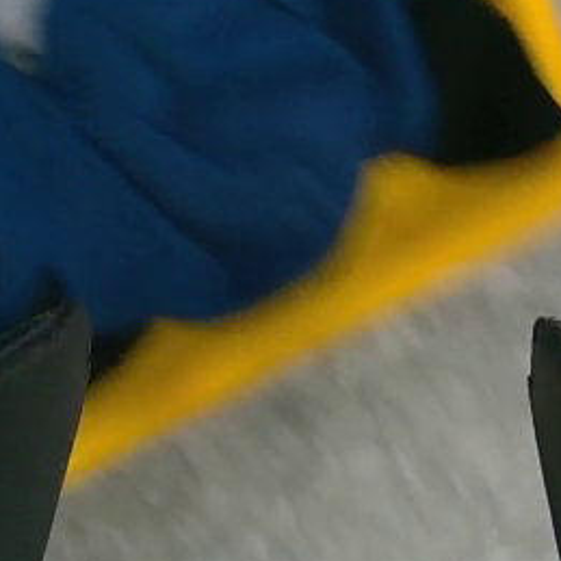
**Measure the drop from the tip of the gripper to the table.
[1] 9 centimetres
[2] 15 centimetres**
2

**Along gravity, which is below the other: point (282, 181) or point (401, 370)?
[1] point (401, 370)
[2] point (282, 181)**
1

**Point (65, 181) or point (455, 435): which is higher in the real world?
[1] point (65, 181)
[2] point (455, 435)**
1

